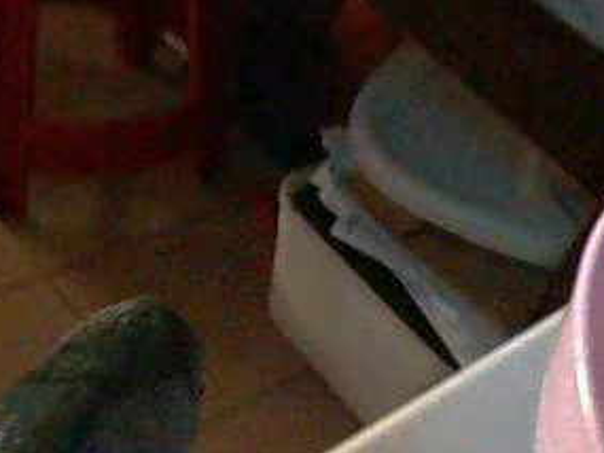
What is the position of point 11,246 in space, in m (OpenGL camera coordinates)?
(-0.368, -0.029, -1.169)

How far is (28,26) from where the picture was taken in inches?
38.79

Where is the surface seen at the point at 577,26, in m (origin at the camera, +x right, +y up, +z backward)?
(0.114, 0.083, -0.350)

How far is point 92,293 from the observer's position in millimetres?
1129

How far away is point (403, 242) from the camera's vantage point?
0.865 m

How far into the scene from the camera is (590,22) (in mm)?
355

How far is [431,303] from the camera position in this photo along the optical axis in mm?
811

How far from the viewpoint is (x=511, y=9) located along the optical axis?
1.216ft

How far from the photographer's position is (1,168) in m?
1.130

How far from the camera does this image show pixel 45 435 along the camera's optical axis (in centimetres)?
7.1

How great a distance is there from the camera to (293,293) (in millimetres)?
981
